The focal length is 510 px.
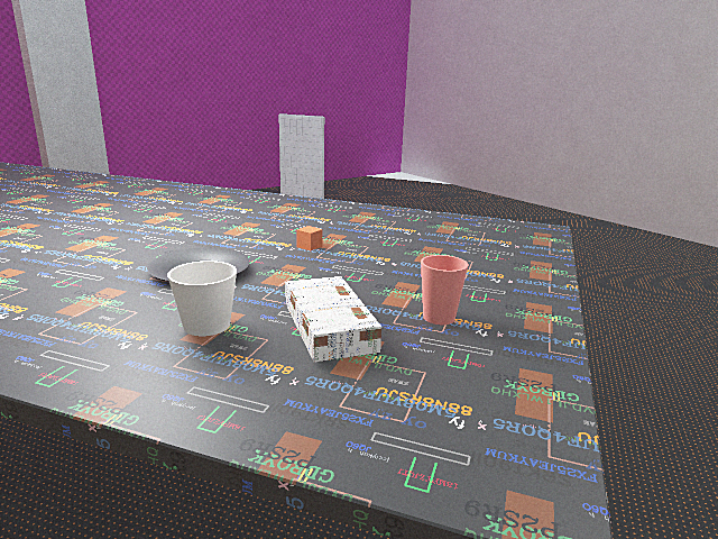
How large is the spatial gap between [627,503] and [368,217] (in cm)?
99.7

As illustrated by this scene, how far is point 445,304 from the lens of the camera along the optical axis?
0.720 metres

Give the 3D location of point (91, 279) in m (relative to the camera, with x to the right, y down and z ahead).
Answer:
(-0.444, 0.016, 0.852)

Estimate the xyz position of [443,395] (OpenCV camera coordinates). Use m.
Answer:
(0.094, 0.141, 0.573)

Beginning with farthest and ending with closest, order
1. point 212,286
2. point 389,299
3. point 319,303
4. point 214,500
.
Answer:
point 214,500 > point 389,299 > point 319,303 > point 212,286

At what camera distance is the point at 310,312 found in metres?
0.672

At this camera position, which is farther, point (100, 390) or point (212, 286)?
point (212, 286)

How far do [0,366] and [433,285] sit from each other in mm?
541

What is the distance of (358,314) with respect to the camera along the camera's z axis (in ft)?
2.199

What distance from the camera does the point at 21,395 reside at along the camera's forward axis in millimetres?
548

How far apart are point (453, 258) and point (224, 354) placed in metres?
0.346

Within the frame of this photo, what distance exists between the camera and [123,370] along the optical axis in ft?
1.972

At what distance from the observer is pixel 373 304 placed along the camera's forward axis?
79.2 cm

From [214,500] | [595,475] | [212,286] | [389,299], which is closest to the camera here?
[595,475]

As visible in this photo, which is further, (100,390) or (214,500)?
(214,500)

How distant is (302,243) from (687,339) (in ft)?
6.375

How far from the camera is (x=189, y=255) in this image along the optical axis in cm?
94.3

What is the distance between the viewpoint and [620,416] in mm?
1678

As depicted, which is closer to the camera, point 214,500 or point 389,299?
point 389,299

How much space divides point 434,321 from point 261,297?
27.2 centimetres

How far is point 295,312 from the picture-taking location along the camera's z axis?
2.341ft

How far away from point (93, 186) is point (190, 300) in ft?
3.417

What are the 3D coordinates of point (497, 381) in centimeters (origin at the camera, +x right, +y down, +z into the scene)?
(16.3, 13.1, 60.4)
